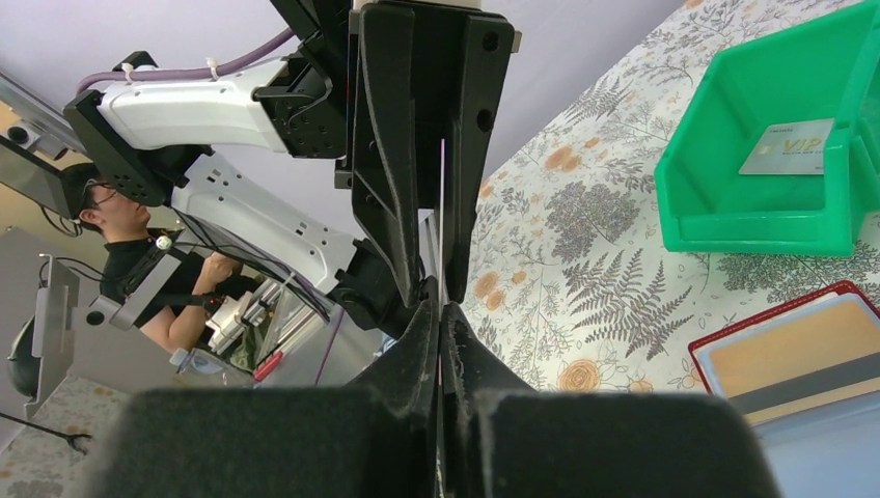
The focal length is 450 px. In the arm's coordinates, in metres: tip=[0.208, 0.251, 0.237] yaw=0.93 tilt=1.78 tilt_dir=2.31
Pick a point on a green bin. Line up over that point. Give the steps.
Green bin: pixel (796, 77)
Spot straight below the gripper: below the image
Gap right in the image ≈ 0.218 m
Gap up in the image ≈ 0.266 m
Image right, in the arm's axes = (cos(yaw), sin(yaw)) = (cos(0.93), sin(0.93)) = (0.598, 0.802)
Image up, in the arm's axes = (-sin(yaw), cos(yaw)) = (-0.802, 0.598)
Move = gap right × image right + gap up × image up = 0.218 × (0.598, 0.802) + 0.266 × (-0.802, 0.598) = (-0.083, 0.334) m
Target = tip + move = (0.208, 0.251) + (-0.083, 0.334) = (0.125, 0.585) m
Distance to move = √((-0.083)² + 0.334²) = 0.344 m
Lined up before moving (within 0.02 m)? 0.344 ≥ 0.02, so no
